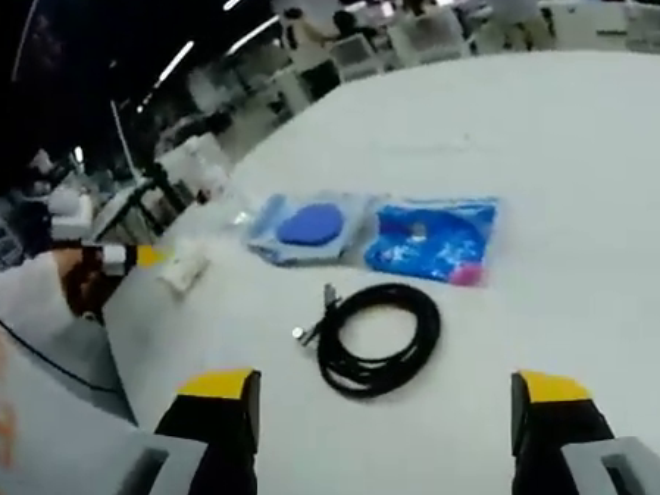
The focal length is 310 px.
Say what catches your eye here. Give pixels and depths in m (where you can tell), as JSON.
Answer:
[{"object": "paper cup", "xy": [187, 266], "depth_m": 0.465}, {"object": "blue packet", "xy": [381, 231], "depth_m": 0.327}, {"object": "coiled cable", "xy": [374, 335]}]

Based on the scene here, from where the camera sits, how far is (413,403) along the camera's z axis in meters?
0.198

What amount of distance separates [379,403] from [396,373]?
1.05 inches

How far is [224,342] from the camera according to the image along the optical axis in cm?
34.3

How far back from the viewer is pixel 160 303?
0.494 meters

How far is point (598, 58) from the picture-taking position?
1.483 ft

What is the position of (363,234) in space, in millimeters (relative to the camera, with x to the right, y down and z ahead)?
(40, -16, 368)

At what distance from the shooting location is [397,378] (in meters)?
0.210

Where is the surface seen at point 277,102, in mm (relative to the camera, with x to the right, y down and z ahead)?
(-921, -2315, 4588)

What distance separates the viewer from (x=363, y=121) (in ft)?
2.244

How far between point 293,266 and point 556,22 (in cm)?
304.7

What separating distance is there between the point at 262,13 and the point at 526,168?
526.3 centimetres

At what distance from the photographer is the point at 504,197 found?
0.977 ft

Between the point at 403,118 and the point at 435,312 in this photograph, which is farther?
the point at 403,118

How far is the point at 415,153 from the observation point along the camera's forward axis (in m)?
0.456

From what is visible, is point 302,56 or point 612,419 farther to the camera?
point 302,56

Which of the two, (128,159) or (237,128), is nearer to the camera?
(128,159)

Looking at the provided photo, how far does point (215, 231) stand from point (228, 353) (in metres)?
0.331
